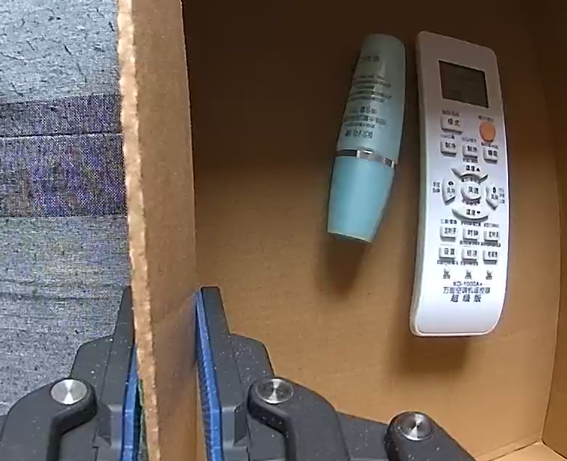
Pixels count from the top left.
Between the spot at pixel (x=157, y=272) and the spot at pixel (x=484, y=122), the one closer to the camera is the spot at pixel (x=157, y=272).
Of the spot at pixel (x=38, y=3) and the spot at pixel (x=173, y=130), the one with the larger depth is the spot at pixel (x=38, y=3).
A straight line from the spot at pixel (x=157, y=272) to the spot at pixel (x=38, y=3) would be 7 inches long.
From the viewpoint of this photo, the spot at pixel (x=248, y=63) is 7 inches away.
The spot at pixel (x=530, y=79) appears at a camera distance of 9 inches.
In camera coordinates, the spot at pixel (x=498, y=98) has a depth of 8 inches.
